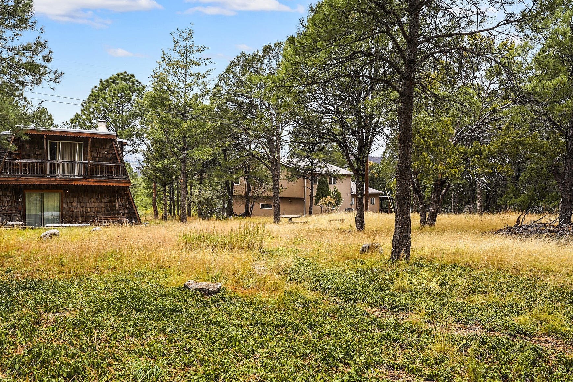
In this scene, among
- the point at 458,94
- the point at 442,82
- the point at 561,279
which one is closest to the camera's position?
the point at 561,279

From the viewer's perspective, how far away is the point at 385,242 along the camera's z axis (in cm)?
1235

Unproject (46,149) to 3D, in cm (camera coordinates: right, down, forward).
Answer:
(-1399, -245, 2014)

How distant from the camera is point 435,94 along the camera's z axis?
40.6 feet

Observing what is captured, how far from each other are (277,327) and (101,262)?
5570mm

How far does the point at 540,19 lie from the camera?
8.63 metres

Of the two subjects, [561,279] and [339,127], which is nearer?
[561,279]

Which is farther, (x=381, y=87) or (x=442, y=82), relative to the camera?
(x=381, y=87)

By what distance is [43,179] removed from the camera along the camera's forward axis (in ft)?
63.3

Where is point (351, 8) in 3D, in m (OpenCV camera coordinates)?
(1.40, -4.05, 8.01)

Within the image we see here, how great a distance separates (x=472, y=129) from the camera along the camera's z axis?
51.8 ft

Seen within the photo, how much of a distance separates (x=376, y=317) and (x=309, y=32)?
6711mm

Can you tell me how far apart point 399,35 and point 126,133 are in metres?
27.5

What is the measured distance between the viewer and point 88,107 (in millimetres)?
33272

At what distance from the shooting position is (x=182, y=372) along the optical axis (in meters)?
3.58

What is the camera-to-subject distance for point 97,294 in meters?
5.97

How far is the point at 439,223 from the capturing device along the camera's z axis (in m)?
18.9

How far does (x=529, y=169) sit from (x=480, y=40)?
21.8m

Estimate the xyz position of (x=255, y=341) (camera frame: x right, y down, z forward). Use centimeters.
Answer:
(-39, 181, 440)

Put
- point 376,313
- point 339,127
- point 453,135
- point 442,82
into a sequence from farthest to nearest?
point 339,127, point 453,135, point 442,82, point 376,313

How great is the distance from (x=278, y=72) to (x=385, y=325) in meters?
7.47

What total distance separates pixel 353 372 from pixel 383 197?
49201 mm
